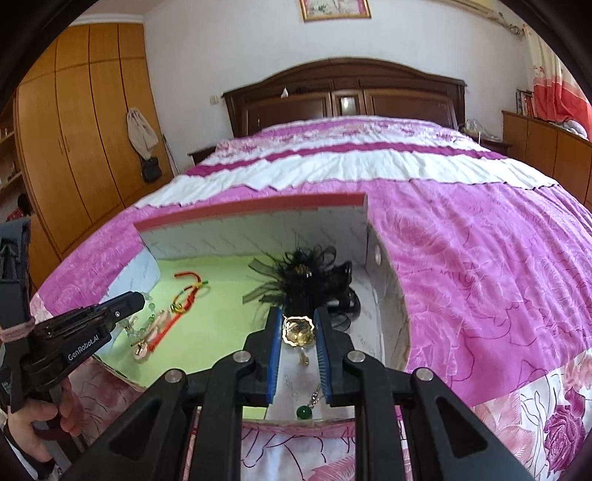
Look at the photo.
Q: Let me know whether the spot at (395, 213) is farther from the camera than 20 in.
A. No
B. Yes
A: A.
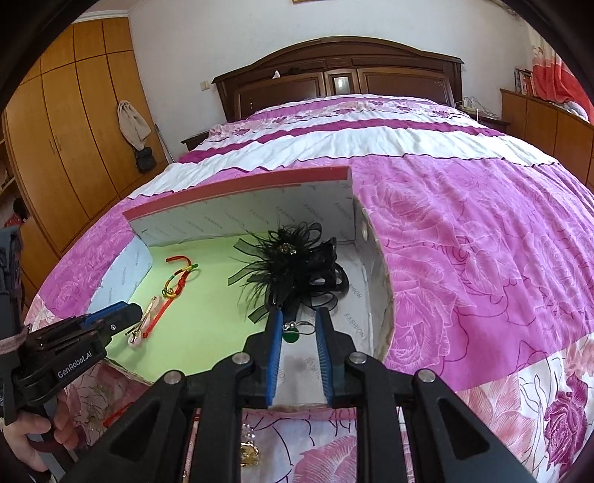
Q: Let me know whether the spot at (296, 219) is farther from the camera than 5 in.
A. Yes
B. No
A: A.
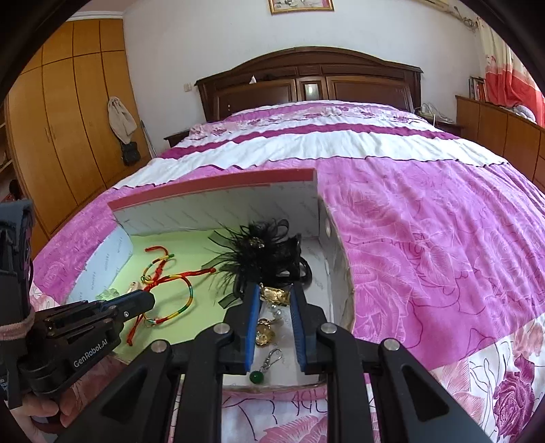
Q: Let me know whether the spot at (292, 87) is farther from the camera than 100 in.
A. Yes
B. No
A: B.
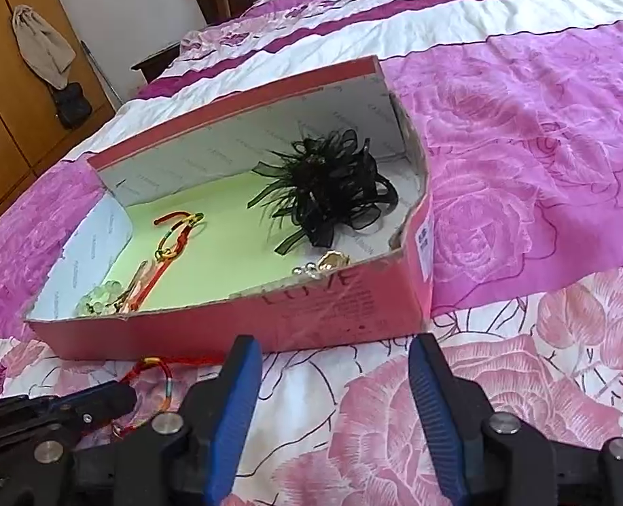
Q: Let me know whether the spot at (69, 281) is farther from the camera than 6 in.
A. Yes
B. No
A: A.
